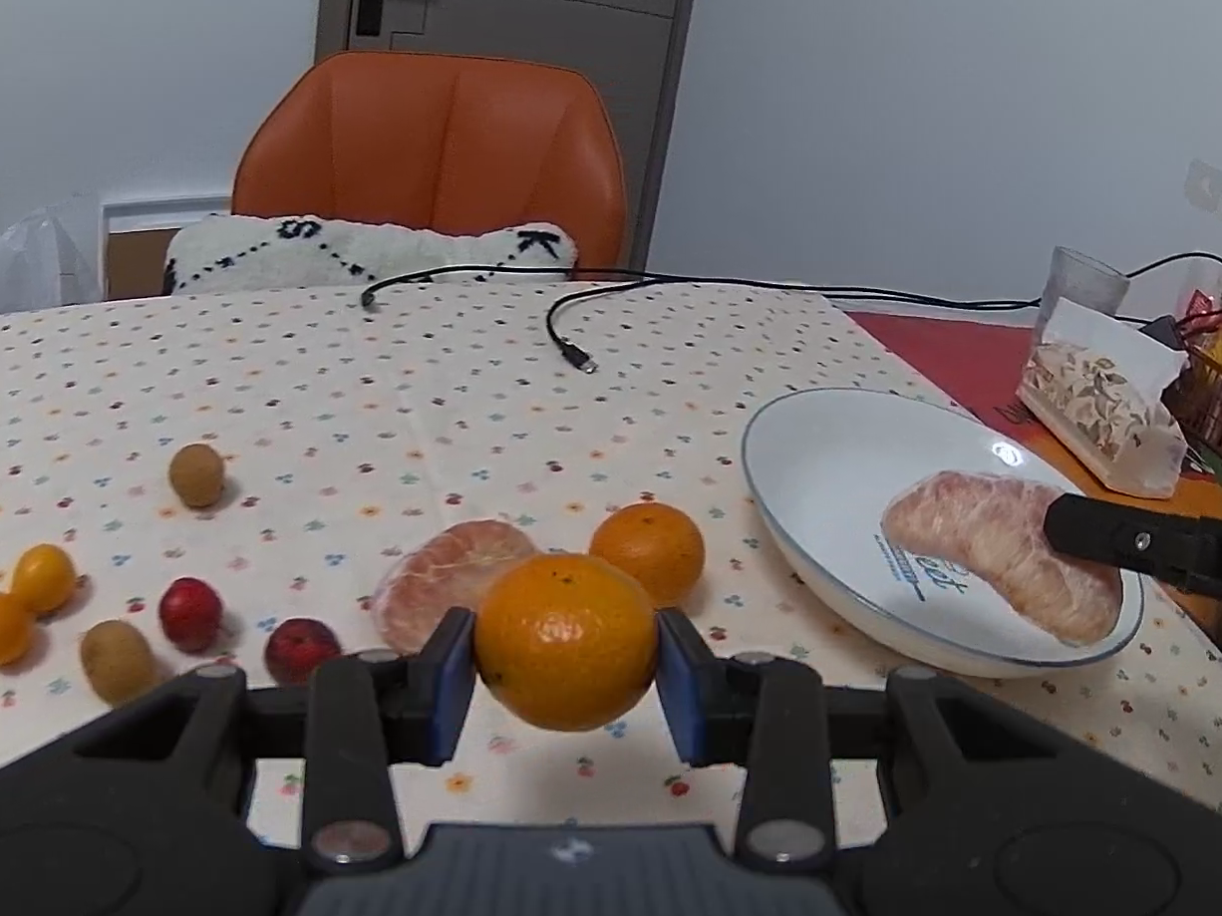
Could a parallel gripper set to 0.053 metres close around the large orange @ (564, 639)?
yep
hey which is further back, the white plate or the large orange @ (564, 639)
the white plate
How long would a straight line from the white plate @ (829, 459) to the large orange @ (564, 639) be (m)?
approx. 0.269 metres
